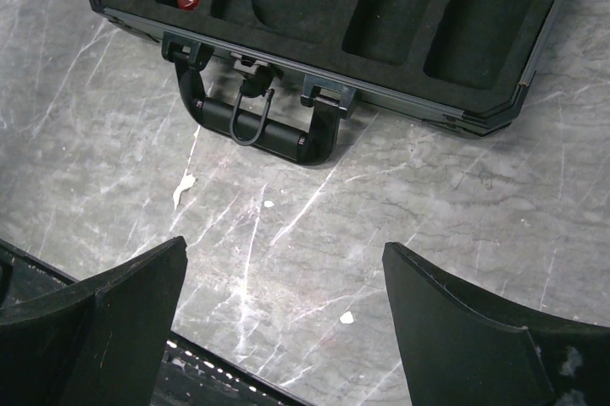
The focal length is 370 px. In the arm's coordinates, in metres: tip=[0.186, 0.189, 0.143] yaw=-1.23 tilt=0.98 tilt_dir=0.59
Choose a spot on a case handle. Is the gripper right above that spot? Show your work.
Case handle: pixel (257, 127)
Spot straight below the gripper: (352, 237)
Error right in the image: about -0.065 m
Error up in the image: about 0.083 m
Image right, in the arm's axes = (cos(yaw), sin(yaw)) = (cos(-1.23), sin(-1.23)) = (0.334, -0.942)
Image up, in the arm's axes = (-sin(yaw), cos(yaw)) = (0.942, 0.334)
Move = error right * image right + error up * image up = -0.065 * (0.334, -0.942) + 0.083 * (0.942, 0.334) = (0.056, 0.089) m
New position = tip + move = (0.186, 0.189) + (0.056, 0.089) = (0.242, 0.278) m
Length of the move = sqrt(0.056^2 + 0.089^2) = 0.105 m
Lined up (within 0.02 m)? 0.105 >= 0.02, so no
